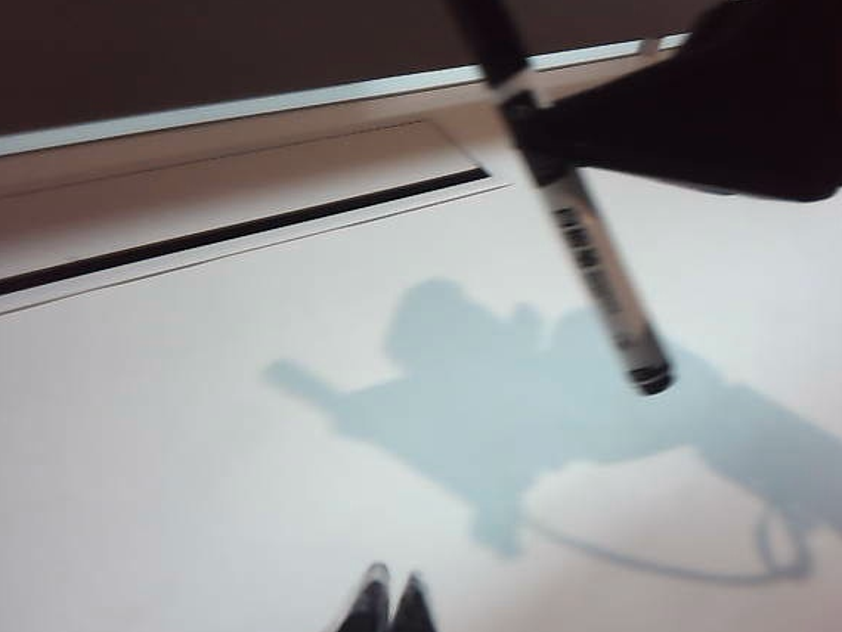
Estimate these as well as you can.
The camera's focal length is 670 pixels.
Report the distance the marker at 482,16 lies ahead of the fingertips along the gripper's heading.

~15 cm.

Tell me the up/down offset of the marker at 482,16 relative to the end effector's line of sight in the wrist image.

Up by 7 cm.

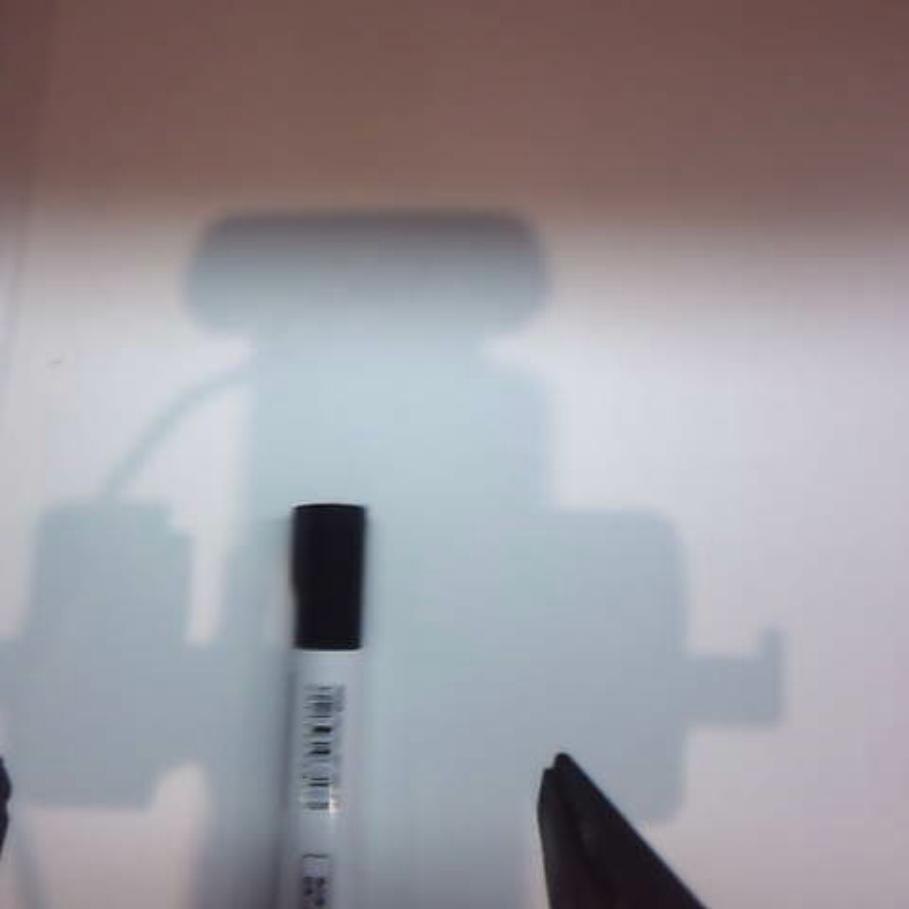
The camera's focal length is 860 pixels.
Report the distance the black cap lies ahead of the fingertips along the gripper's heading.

~9 cm.

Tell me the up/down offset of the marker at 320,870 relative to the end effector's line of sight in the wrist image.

Down by 8 cm.

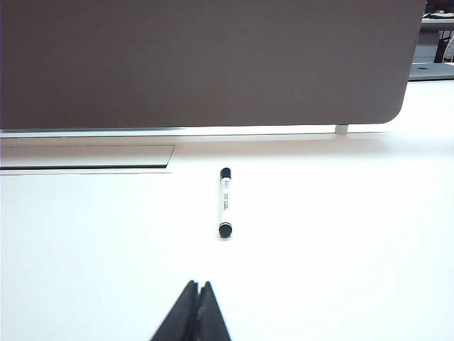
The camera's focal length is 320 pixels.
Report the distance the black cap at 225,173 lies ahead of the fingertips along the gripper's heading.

~33 cm.

